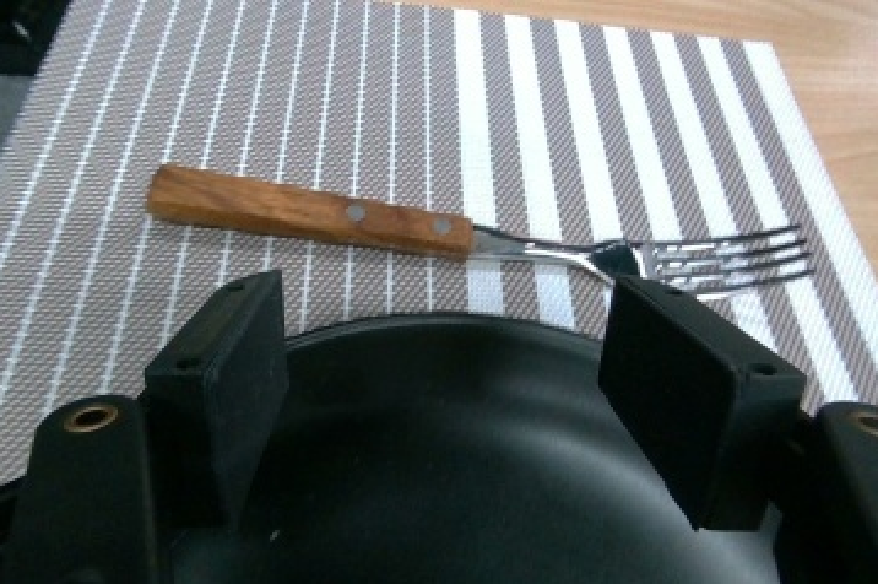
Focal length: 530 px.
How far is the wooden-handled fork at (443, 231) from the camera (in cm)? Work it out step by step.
Real size ≈ 22.5 cm
Edge pixels: (147, 202), (811, 268)
Apparent size = √((811 - 147)² + (268 - 202)²) = 667 px
Distance = focal length × real size / apparent size = 530 × 22.5 / 667 = 17.9 cm
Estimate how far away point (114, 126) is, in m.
0.18
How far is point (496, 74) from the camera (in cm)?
21.7
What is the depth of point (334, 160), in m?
0.19
